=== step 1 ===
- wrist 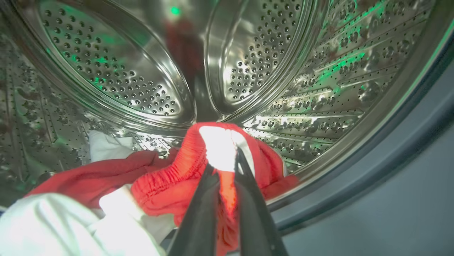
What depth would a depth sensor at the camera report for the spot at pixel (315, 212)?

5 inches

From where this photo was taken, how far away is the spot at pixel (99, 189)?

6 inches

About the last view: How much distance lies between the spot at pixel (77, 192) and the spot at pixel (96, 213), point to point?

1 inch

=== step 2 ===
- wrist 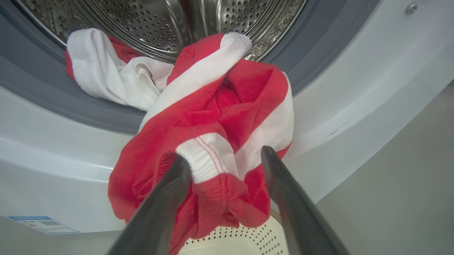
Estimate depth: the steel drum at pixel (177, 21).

16 inches

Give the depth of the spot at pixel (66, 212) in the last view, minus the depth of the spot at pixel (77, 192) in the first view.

6 inches

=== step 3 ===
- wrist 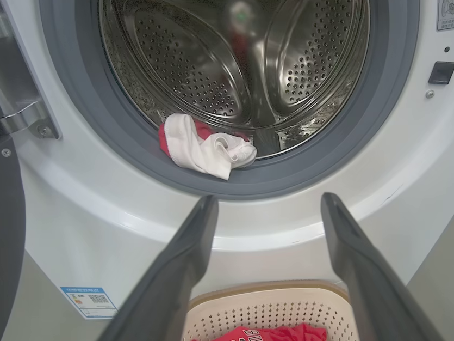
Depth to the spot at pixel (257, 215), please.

15 inches

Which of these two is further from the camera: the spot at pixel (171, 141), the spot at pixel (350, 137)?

the spot at pixel (171, 141)

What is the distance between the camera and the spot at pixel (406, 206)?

12 inches

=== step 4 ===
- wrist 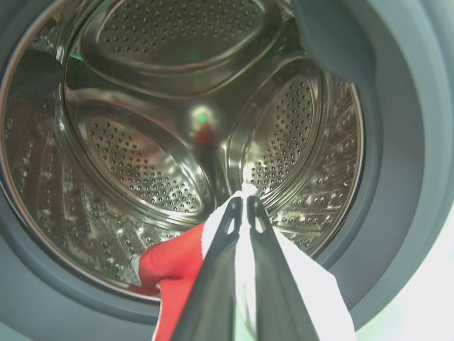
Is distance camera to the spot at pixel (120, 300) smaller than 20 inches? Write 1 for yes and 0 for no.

1

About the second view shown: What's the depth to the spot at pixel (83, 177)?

8 inches

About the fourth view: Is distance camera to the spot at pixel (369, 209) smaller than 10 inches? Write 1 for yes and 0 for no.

1

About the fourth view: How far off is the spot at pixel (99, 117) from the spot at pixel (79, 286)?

10 inches

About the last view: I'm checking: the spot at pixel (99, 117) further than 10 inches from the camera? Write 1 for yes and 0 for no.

1

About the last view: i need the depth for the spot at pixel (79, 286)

9 inches

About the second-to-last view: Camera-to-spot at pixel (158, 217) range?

15 inches

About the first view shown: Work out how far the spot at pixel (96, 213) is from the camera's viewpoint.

5 inches

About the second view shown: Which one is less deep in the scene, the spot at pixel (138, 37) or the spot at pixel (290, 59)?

the spot at pixel (290, 59)

